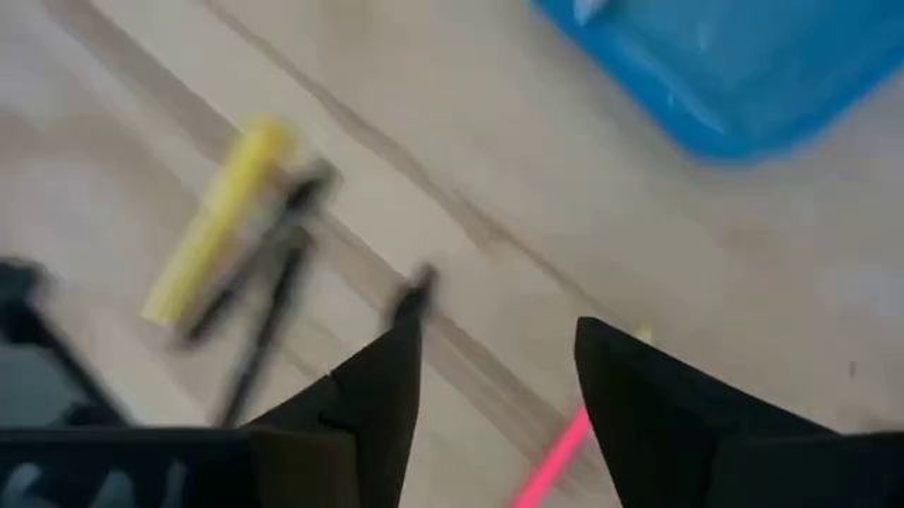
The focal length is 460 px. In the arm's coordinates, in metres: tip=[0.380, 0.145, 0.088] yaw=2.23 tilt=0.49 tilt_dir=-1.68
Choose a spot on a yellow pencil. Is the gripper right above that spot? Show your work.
Yellow pencil: at (219, 219)
Going straight down, the gripper lands at: (557, 294)
Error right in the image ≈ -0.178 m
Error up in the image ≈ 0.035 m
Image right, in the arm's axes = (cos(yaw), sin(yaw)) = (cos(2.23), sin(2.23)) = (-0.612, 0.790)
Image up, in the arm's axes = (-sin(yaw), cos(yaw)) = (-0.790, -0.612)
Move = error right * image right + error up * image up = -0.178 * (-0.612, 0.790) + 0.035 * (-0.790, -0.612) = (0.081, -0.162) m
New position = tip + move = (0.380, 0.145) + (0.081, -0.162) = (0.461, -0.017) m
Length of the move = sqrt(0.081^2 + (-0.162)^2) = 0.181 m
Lined up (within 0.02 m)? 0.181 >= 0.02, so no
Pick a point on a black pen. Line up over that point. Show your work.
Black pen: at (411, 295)
Going straight down, the gripper lands at: (557, 294)
Error right in the image ≈ -0.068 m
Error up in the image ≈ -0.003 m
Image right, in the arm's axes = (cos(yaw), sin(yaw)) = (cos(2.23), sin(2.23)) = (-0.612, 0.790)
Image up, in the arm's axes = (-sin(yaw), cos(yaw)) = (-0.790, -0.612)
Move = error right * image right + error up * image up = -0.068 * (-0.612, 0.790) + (-0.003) * (-0.790, -0.612) = (0.044, -0.052) m
New position = tip + move = (0.380, 0.145) + (0.044, -0.052) = (0.424, 0.093) m
Length of the move = sqrt(0.044^2 + (-0.052)^2) = 0.068 m
Lined up to begin with (within 0.02 m)? 0.068 >= 0.02, so no
